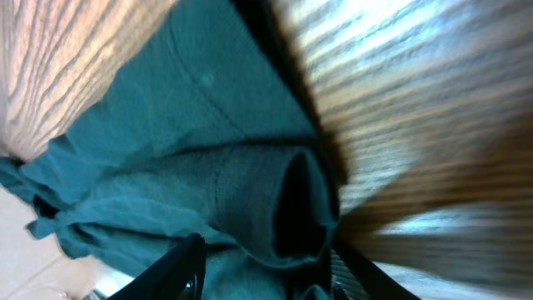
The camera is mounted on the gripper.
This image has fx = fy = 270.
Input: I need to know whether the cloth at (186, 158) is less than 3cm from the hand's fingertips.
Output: no
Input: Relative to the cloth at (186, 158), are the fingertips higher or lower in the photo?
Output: lower
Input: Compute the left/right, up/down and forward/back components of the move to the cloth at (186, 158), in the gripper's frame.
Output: left by 2.9cm, up by 2.6cm, forward by 1.8cm
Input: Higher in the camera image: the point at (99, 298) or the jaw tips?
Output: the jaw tips
